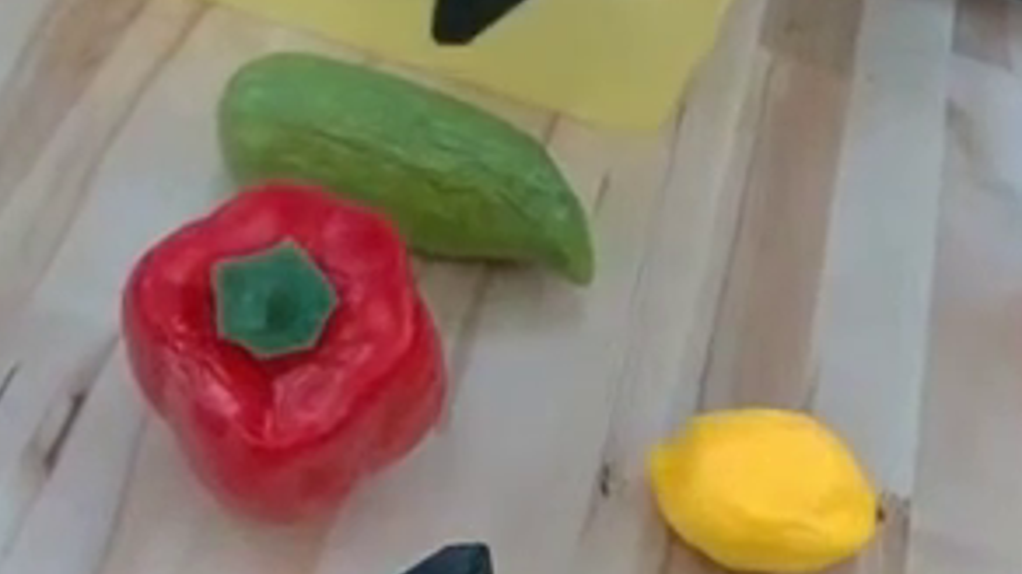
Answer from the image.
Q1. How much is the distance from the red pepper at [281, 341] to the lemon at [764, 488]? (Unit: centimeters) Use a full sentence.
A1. The lemon at [764, 488] lies at a distance from the red pepper at [281, 341] of about 13.7 centimeters.

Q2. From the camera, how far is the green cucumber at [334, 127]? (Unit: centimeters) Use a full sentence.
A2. Measured from the camera, the green cucumber at [334, 127] is 35.0 centimeters away.

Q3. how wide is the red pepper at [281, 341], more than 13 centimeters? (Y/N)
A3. N.

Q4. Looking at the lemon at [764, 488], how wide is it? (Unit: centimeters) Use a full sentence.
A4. A grasp on the lemon at [764, 488] requires a jaw opening of about 6.4 centimeters.

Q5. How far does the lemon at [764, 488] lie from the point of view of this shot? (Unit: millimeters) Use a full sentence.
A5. The distance from the camera to the lemon at [764, 488] is 324 millimeters.

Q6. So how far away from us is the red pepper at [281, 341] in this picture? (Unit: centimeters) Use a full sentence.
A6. The range from the camera to the red pepper at [281, 341] is 27.1 centimeters.

